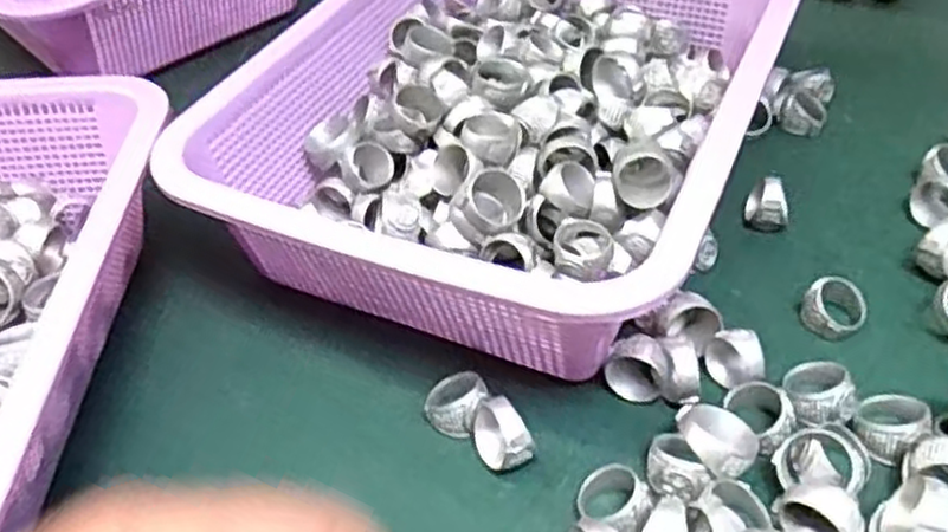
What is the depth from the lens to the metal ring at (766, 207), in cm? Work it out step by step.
Edge pixels: (766, 176), (766, 232)
Real span across the line of sight: about 2.7 cm
Apparent span = 232 - 176 = 56 px
Focal length: about 880 px
Depth = focal length * real span / apparent span = 880 * 2.7 / 56 = 42.4 cm
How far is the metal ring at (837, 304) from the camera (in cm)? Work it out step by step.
Edge pixels: (798, 308), (867, 308)
Real span across the line of sight: about 2.9 cm
Apparent span = 867 - 798 = 69 px
Depth = focal length * real span / apparent span = 880 * 2.9 / 69 = 37.0 cm
